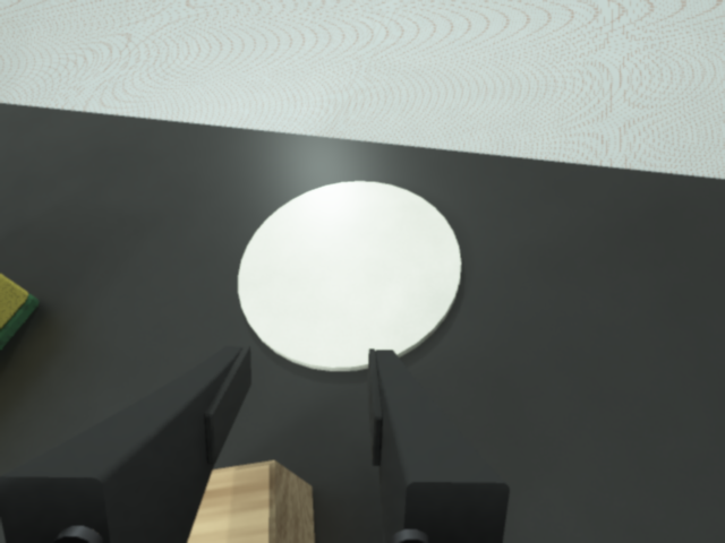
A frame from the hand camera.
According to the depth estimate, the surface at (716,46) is 4 feet from the camera.
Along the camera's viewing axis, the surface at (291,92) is 5 feet out.
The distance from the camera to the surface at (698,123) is 4 feet.
